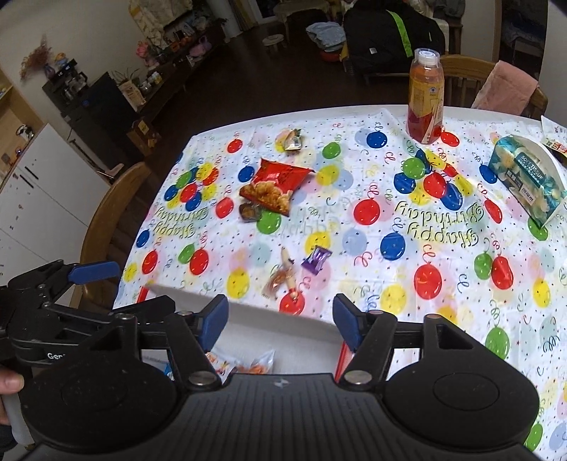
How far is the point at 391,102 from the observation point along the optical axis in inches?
61.54

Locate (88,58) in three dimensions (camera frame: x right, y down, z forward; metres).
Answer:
(-1.889, -1.749, 1.620)

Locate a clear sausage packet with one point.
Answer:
[282, 278]

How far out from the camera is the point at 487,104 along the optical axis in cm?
59.2

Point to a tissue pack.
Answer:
(528, 181)

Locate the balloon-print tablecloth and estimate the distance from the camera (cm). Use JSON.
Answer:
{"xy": [408, 220], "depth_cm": 38.1}

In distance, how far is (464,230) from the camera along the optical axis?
340 millimetres

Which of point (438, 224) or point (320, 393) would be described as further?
point (438, 224)

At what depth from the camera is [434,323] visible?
7.8cm

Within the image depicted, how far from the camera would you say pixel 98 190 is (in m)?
1.763

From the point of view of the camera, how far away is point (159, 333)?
79mm

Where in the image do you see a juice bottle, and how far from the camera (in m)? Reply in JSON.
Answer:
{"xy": [425, 103], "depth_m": 0.367}

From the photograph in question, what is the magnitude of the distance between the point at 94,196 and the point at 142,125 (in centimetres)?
78.7

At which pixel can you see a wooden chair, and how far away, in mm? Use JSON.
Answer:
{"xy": [113, 220], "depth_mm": 662}

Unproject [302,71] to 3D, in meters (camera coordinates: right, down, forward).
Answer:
(0.199, -1.523, 2.112)

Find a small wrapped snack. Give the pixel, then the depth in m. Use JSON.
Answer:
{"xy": [291, 139], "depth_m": 0.503}

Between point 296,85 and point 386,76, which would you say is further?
point 296,85

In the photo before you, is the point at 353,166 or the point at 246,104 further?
the point at 246,104

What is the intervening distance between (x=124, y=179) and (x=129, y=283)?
361 mm

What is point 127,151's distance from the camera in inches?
79.86

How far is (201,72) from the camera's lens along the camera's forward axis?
2.932 meters

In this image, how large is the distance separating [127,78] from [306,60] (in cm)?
187.6

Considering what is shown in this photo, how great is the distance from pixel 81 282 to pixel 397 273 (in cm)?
38.5
